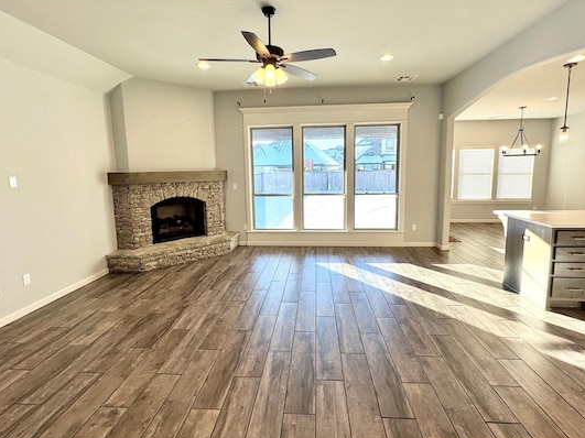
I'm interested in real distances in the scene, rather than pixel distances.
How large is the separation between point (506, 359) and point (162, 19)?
14.1ft

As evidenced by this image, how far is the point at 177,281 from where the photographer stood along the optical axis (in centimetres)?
410

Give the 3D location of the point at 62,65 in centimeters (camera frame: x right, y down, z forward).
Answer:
(-279, -188, 337)

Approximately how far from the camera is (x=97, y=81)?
3976mm

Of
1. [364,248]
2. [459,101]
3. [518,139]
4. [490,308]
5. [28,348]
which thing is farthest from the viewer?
[518,139]

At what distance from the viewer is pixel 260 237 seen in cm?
583

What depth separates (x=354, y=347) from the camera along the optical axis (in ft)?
8.40

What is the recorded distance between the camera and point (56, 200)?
3.61 meters

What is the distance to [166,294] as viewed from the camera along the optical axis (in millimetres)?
3695

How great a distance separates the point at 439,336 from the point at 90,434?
2733 millimetres

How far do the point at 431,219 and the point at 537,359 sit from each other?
3317 millimetres

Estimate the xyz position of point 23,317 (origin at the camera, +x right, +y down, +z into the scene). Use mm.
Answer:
(-2946, 1066, 3223)

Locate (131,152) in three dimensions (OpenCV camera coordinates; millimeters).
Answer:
(-2574, -1086, 4518)

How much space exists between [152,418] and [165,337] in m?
0.95

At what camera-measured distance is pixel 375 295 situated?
3.52m

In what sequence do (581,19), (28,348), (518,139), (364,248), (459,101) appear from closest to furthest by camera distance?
(581,19)
(28,348)
(459,101)
(364,248)
(518,139)

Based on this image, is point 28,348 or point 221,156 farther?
point 221,156

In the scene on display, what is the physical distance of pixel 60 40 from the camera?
9.93 feet

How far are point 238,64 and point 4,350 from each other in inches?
156

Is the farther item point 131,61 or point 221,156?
point 221,156

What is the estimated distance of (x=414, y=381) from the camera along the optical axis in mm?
2151

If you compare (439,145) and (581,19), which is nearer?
(581,19)

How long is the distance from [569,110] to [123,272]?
9.54 m
